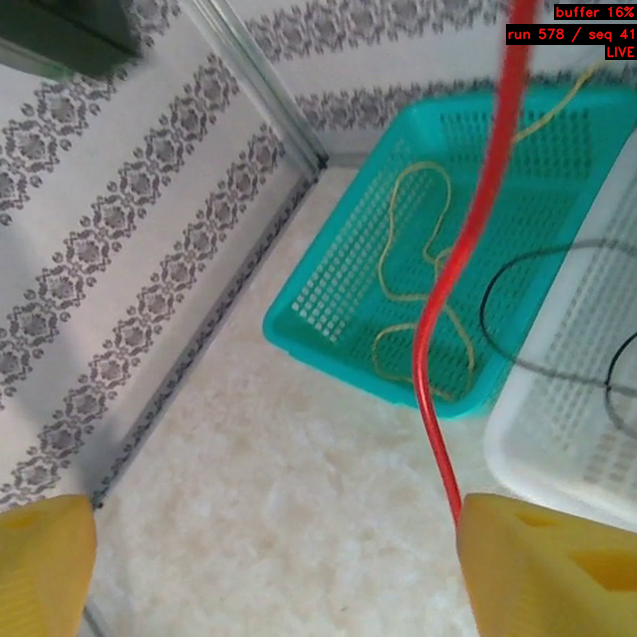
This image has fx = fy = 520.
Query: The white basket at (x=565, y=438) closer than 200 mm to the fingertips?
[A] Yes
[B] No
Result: B
